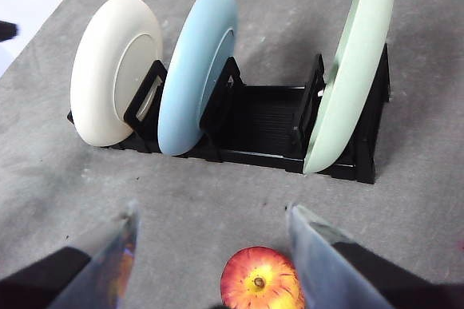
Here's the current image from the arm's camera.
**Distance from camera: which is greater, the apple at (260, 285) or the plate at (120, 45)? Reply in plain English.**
Depth comparison of the apple at (260, 285) and the plate at (120, 45): the farther is the plate.

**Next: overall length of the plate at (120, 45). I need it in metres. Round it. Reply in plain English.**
The estimated length of the plate at (120, 45) is 0.19 metres.

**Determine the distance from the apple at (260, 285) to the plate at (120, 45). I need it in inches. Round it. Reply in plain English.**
Straight-line distance, the apple at (260, 285) to the plate at (120, 45): 12 inches.

